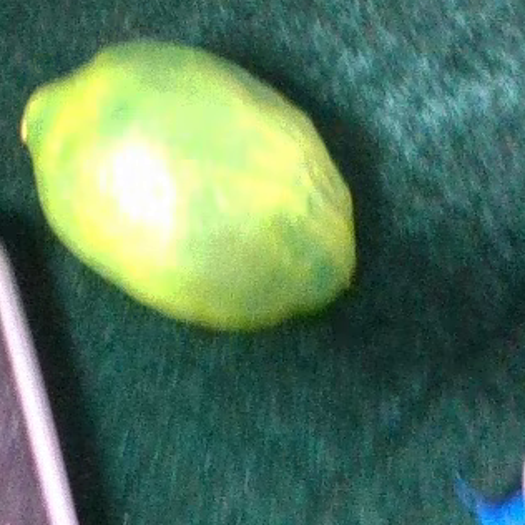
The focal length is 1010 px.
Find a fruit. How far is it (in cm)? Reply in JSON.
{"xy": [188, 181], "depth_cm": 22.5}
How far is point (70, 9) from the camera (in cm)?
28.6
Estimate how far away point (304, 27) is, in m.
0.289
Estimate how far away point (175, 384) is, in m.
0.278
